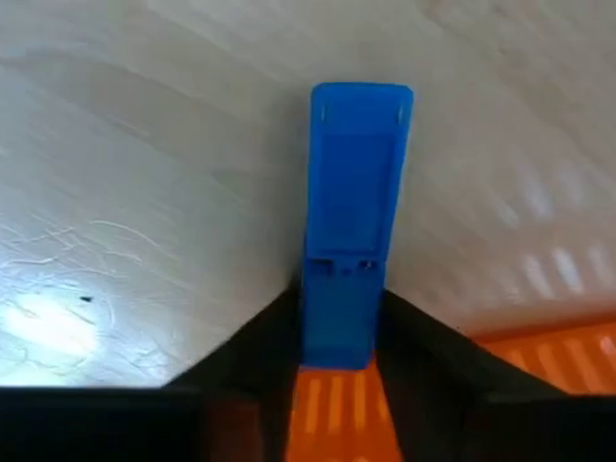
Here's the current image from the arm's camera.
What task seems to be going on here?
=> A gripper seems to be picking up or putting down a small item near a slotted container.
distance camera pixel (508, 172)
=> 8.2 centimeters
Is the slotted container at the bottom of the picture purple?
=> No, the slotted container is orange.
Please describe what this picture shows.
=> A long, narrow blue plastic object is between dark gripper fingers above a pale, shiny surface, with part of an orange slotted container at the lower right.
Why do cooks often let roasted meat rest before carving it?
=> Resting helps the meat hold on to its juices when it is cut.
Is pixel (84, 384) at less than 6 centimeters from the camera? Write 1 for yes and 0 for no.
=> 0
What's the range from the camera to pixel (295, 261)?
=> 10.0 centimeters
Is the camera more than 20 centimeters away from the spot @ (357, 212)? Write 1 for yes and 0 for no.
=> 0
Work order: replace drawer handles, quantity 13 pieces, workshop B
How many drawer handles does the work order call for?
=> 13 pieces
